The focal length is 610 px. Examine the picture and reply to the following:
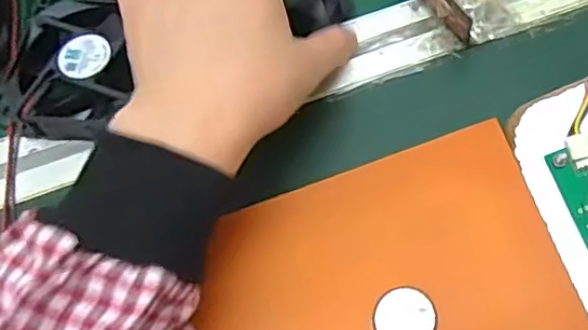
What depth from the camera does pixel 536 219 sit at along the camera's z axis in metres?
0.288

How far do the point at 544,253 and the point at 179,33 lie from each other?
0.652 feet

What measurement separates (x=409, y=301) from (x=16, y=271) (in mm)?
158

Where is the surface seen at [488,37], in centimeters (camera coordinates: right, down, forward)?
(11.4, -7.6, 34.7)

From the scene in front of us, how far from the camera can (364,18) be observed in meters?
0.370

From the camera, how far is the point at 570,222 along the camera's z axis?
0.283 m

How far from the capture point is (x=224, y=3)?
11.57 inches

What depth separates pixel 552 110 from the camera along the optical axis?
11.88 inches

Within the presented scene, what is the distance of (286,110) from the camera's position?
0.971 ft

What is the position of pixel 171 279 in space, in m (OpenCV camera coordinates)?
(-0.045, 0.044, 0.249)

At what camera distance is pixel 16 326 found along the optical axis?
0.751 ft

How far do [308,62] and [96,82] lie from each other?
12.1 cm

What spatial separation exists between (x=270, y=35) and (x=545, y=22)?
16.6cm

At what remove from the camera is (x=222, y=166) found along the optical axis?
27.1cm

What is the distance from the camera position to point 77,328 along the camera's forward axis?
0.238 metres

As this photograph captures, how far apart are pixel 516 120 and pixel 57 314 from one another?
22.4 centimetres

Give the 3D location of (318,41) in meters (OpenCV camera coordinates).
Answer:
(0.015, -0.066, 0.334)

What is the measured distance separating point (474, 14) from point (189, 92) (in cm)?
17.3
